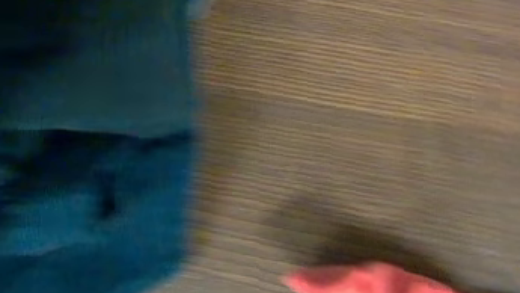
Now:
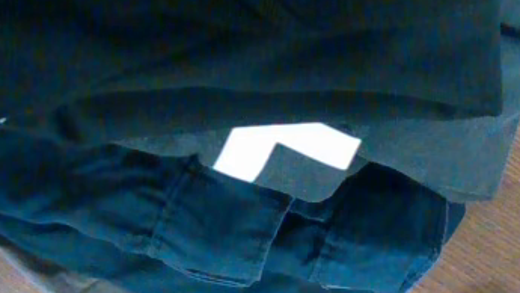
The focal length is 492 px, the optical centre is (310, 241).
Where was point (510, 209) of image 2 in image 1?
[282, 125]
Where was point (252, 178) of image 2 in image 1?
out of view
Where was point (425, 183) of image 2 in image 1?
[91, 129]
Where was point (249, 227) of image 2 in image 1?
out of view
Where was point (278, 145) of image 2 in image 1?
out of view
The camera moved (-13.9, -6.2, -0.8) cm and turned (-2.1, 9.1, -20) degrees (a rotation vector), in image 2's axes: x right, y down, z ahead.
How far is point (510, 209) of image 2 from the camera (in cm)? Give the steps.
In image 1: (282, 125)
Lens distortion: small
Corrected for the turn = (282, 125) rotated by (2.1, -9.1, 20) degrees = (249, 88)
Parallax in x = 249 - 510 = -261 px
Pixels from centre = 249 - 310 = -61 px
Depth = (focal length × move right - pixels from centre × move ahead) / parallax = (492 × (-13.9) - (-61) × (-0.8)) / (-261) = (-6838.8 - 48.8) / (-261) = -6887.6 / (-261) = 26.4 cm
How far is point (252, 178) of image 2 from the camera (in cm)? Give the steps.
In image 1: out of view, so can't triangulate
Estimated depth ≈ 16.4 cm
